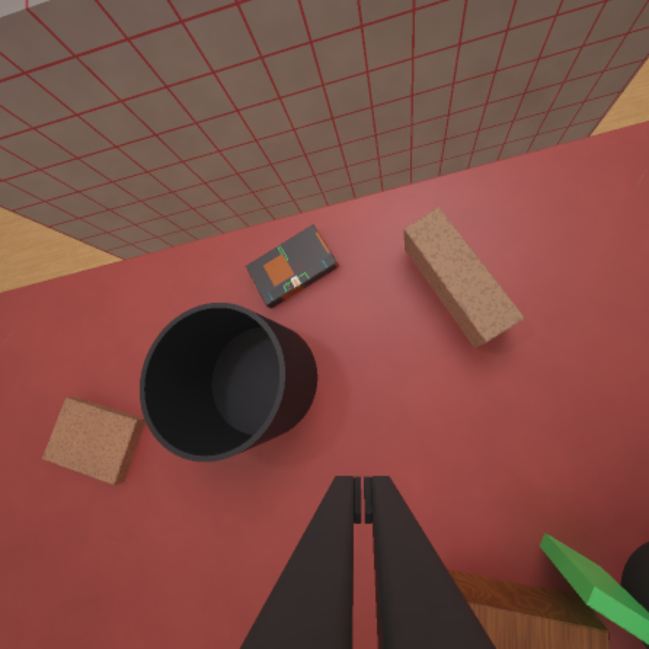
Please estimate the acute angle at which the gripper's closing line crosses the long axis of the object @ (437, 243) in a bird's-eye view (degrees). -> 59 degrees
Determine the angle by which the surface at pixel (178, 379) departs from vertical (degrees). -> 0 degrees
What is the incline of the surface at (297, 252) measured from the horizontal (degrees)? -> 0 degrees
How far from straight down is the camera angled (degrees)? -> 16 degrees
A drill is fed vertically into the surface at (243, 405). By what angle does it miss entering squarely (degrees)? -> 0 degrees
